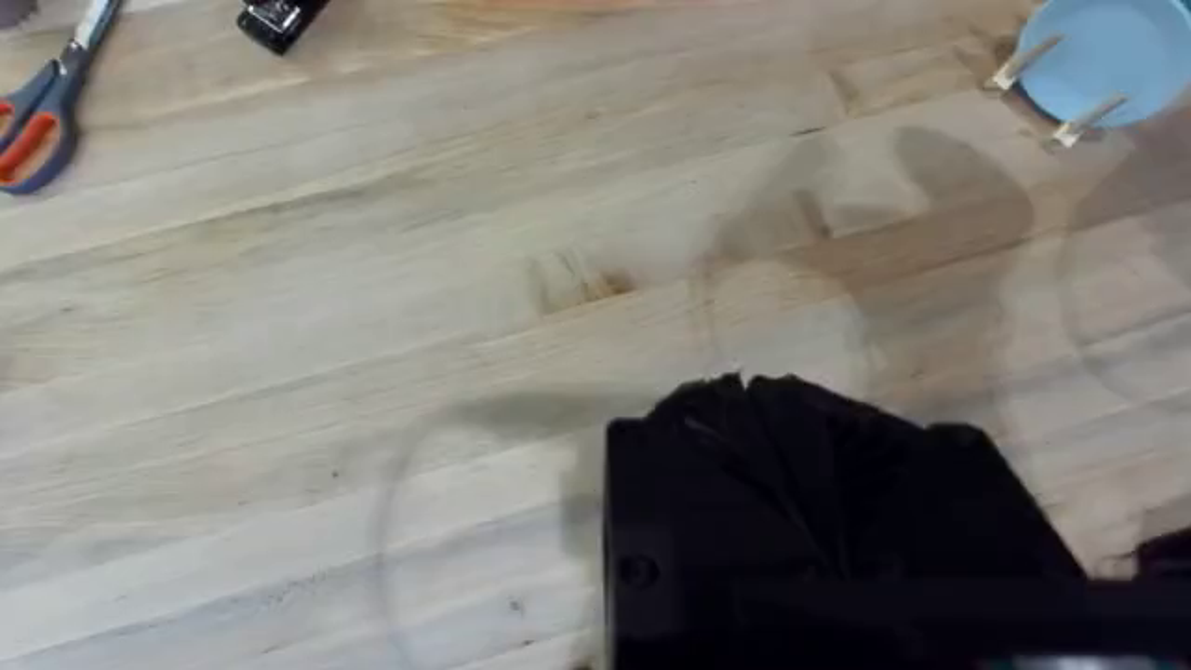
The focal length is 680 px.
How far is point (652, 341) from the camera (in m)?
0.521
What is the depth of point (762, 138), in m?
0.545
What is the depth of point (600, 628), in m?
0.491
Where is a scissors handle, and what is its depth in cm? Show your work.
Pixel: (40, 140)
Opposite edges: (34, 190), (42, 71)
Apparent size = sqrt((42 - 34)^2 + (190 - 71)^2) = 119 px
Real size ≈ 9.2 cm
Depth = focal length * real size / apparent size = 680 * 9.2 / 119 = 52.6 cm
